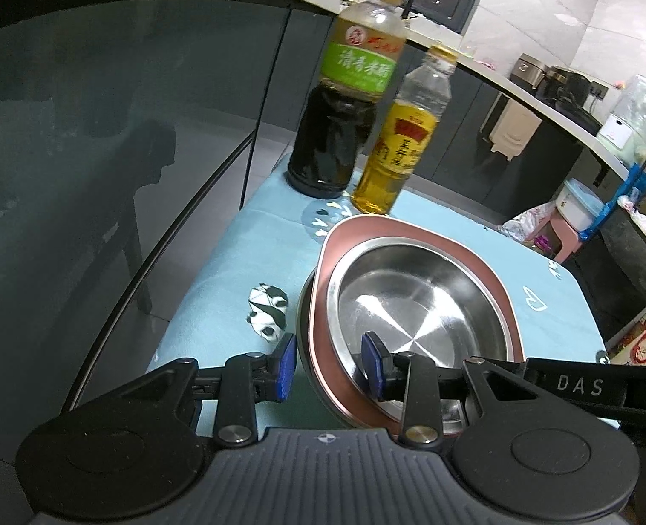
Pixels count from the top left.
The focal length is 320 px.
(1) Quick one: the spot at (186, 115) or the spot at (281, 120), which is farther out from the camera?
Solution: the spot at (281, 120)
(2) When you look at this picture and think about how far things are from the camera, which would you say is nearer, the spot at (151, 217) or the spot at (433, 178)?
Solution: the spot at (151, 217)
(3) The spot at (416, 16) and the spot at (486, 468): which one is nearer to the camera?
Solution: the spot at (486, 468)
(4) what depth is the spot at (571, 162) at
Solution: about 1.22 m
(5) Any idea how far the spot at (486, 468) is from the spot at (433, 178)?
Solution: about 1.58 m
